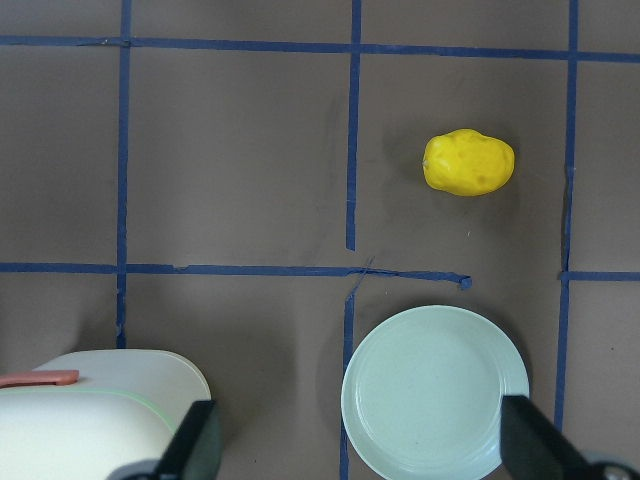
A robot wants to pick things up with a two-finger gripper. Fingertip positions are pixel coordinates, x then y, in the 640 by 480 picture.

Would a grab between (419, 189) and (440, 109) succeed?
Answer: No

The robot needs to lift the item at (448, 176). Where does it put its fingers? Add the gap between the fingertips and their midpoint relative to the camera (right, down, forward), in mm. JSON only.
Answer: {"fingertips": [[451, 204], [477, 125]], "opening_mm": 86, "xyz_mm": [145, -75, 485]}

